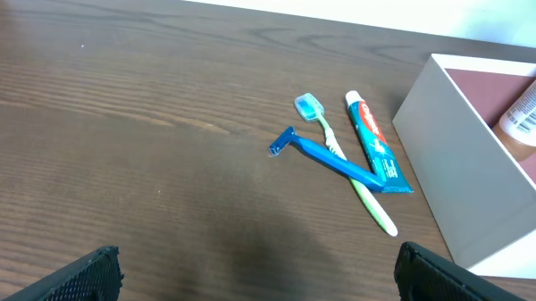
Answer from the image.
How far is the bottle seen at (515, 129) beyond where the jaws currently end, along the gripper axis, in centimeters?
22.1 centimeters
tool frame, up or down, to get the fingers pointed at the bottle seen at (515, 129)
down
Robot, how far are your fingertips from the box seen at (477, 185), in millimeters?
214 millimeters
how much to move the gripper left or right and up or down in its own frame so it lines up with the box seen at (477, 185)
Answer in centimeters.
17.3 centimeters to the right / 4.4 centimeters down
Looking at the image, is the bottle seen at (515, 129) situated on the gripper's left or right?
right
